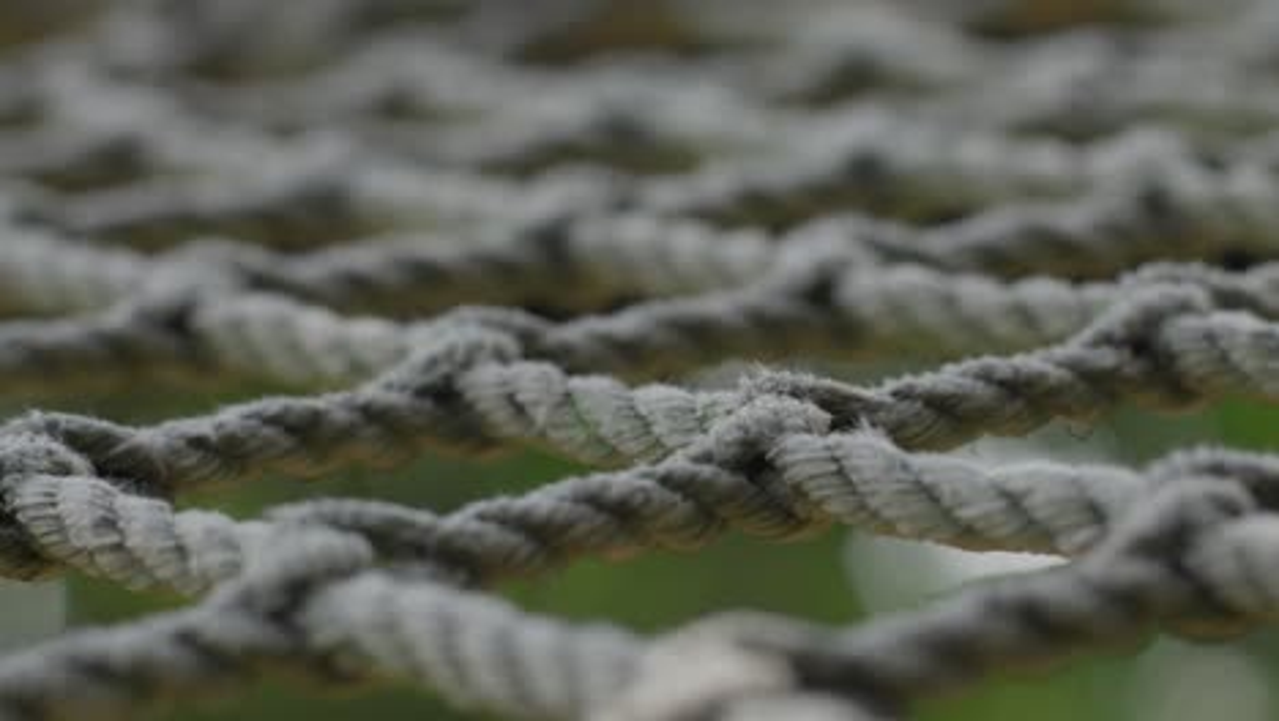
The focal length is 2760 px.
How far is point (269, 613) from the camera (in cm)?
53.0
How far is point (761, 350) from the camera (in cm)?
71.2
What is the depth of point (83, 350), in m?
0.712
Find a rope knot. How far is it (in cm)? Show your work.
Position in the image: (1151, 337)
Edge pixels: (1146, 288), (1160, 400)
Apparent size = √((1160 - 1146)² + (400 - 288)²) = 113 px
Real size ≈ 2.6 cm
Depth = focal length · real size / apparent size = 2760 · 2.6 / 113 = 63.5 cm
